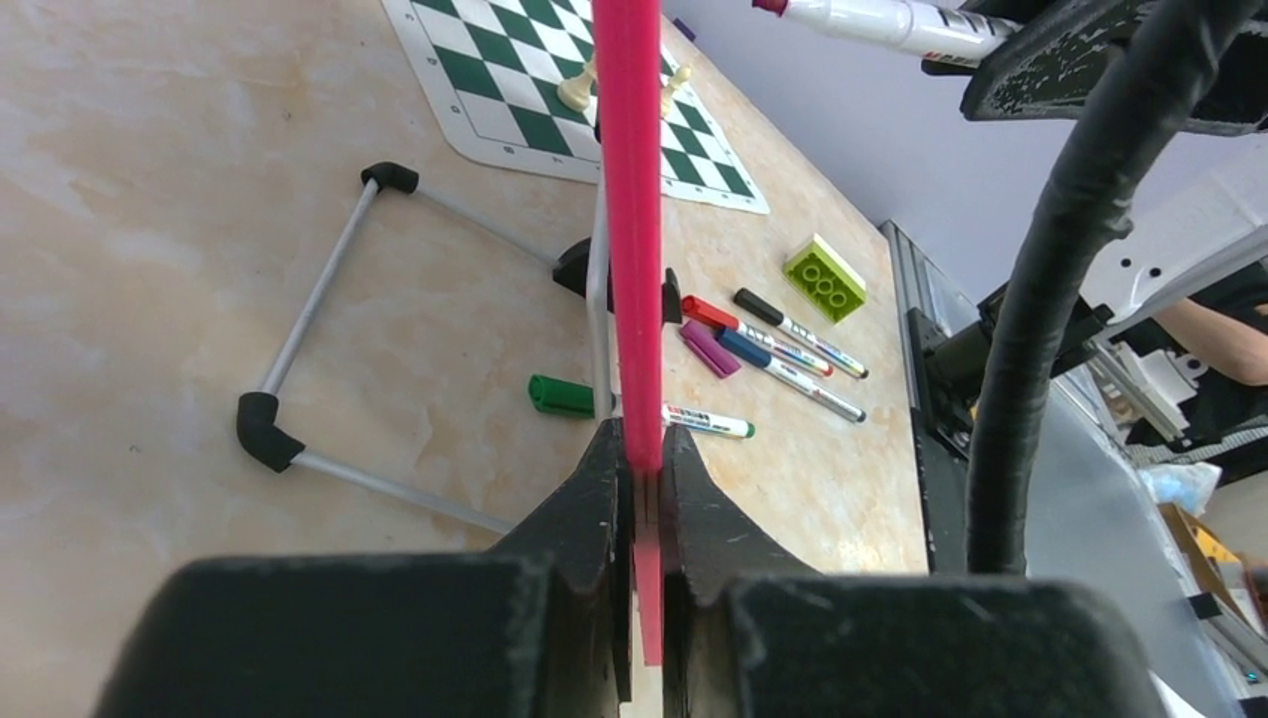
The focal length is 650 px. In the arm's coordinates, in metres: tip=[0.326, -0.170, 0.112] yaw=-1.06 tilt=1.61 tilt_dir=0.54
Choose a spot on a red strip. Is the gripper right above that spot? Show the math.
Red strip: pixel (628, 225)
Spot straight below the gripper: (460, 596)
Offset right in the picture: about -0.046 m, after correcting for the viewing angle (in raw pixels, the point is right of the landing spot)
Offset up in the picture: about -0.026 m, after correcting for the viewing angle (in raw pixels, the point is above the landing spot)
Picture right, in the arm's axes = (cos(yaw), sin(yaw)) = (cos(-1.06), sin(-1.06)) = (0.489, -0.872)
Picture up, in the arm's axes = (-sin(yaw), cos(yaw)) = (0.872, 0.489)
Move = offset right * picture right + offset up * picture up = -0.046 * (0.489, -0.872) + (-0.026) * (0.872, 0.489) = (-0.045, 0.027) m
Goal = tip + move = (0.326, -0.170) + (-0.045, 0.027) = (0.281, -0.143) m
Length of the move = sqrt((-0.045)^2 + 0.027^2) = 0.052 m
Lined up (within 0.02 m)? 0.052 >= 0.02, so no
